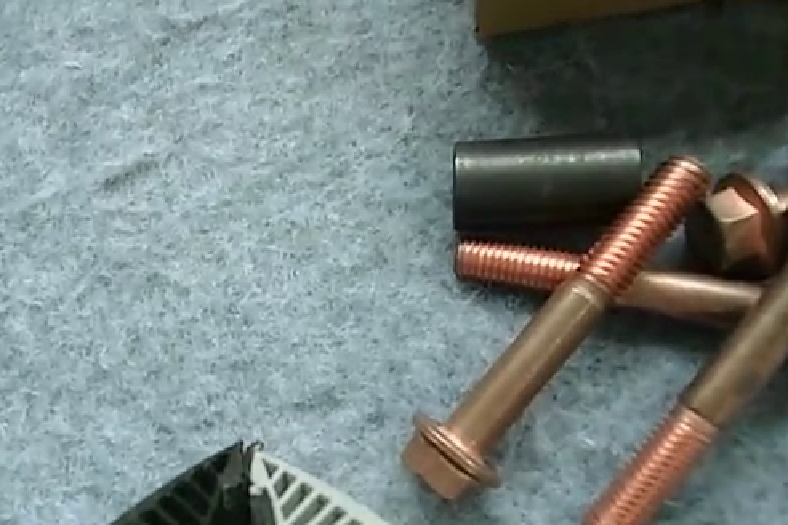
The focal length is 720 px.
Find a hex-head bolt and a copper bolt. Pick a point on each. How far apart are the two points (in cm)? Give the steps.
Hex-head bolt: pixel (740, 232), depth ~ 12.8 cm
Copper bolt: pixel (444, 453), depth ~ 13.3 cm
Offset in the image plane ~ 6.5 cm
Depth offset = 13.3 - 12.8 = 0.5 cm
Straight-line distance = sqrt(offset in the image plane**2 + depth offset**2) = sqrt(6.5**2 + 0.5**2) = 6.5 cm
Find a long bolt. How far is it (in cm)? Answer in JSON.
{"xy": [703, 300], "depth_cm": 13.2}
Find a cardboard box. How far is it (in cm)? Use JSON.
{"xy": [511, 0], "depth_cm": 15.1}
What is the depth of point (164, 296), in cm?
16.9
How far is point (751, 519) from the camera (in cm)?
13.3
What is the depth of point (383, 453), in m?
0.15
